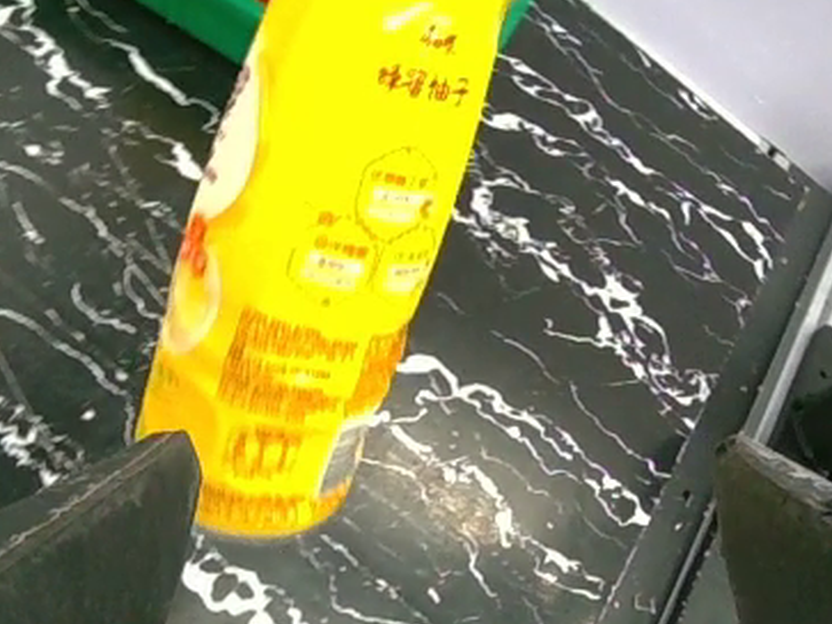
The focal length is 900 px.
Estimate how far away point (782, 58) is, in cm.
79.1
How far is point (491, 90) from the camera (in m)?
0.674
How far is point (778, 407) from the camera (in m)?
0.639
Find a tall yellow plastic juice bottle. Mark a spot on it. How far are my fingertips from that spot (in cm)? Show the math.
Where the fingertips would meet: pixel (447, 457), depth ≈ 14.9 cm
Tall yellow plastic juice bottle: pixel (326, 196), depth ≈ 20.7 cm
Forward = object depth − fingertip depth = 20.7 − 14.9 = 5.8 cm
Right of the fingertips ≈ -2.9 cm
Down from the fingertips ≈ -5.3 cm
Total distance = √(forward² + right² + down²) = √(5.8² + (-2.9)² + (-5.3)²) = 8.4 cm
